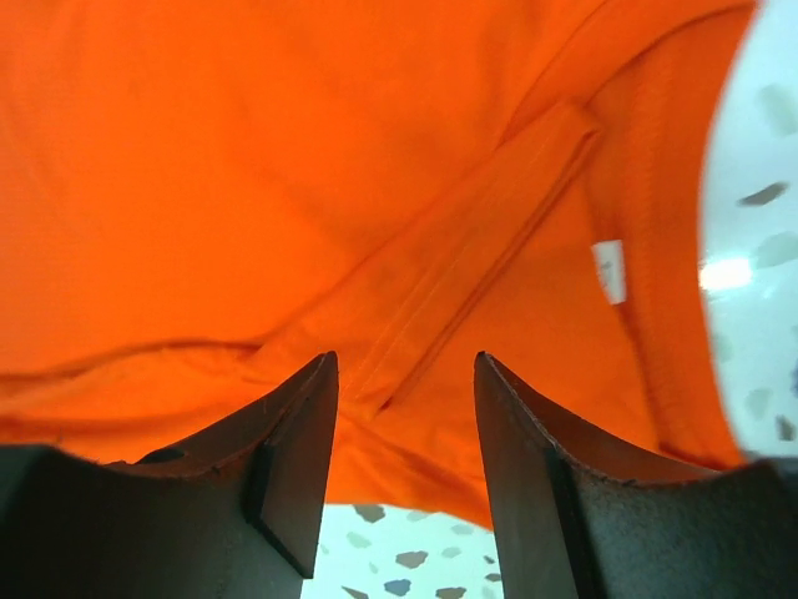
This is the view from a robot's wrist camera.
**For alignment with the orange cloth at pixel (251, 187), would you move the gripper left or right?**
left

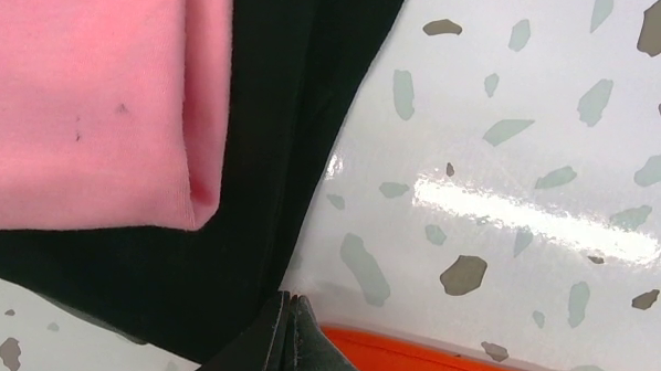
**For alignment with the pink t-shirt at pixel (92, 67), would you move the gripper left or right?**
left

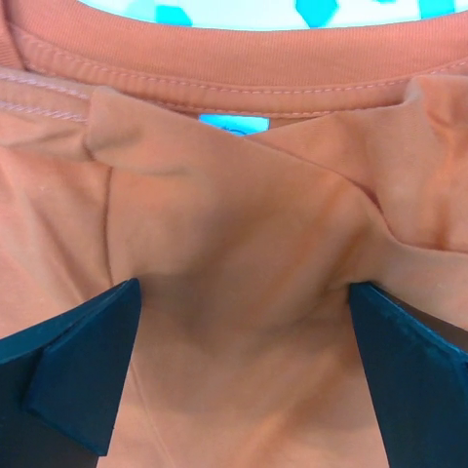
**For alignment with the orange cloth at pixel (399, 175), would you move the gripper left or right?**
right

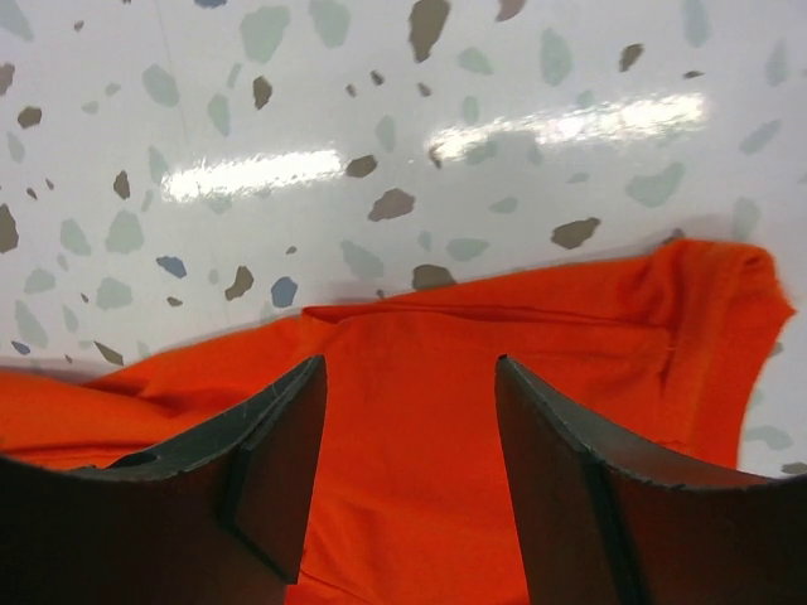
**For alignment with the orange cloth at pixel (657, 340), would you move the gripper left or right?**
right

